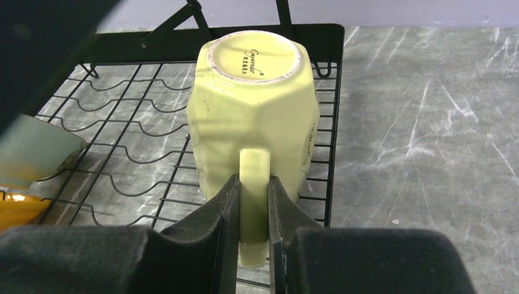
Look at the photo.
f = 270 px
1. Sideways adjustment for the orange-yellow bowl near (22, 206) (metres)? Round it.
0.21 to the left
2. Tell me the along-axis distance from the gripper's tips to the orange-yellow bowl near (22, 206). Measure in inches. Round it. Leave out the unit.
1
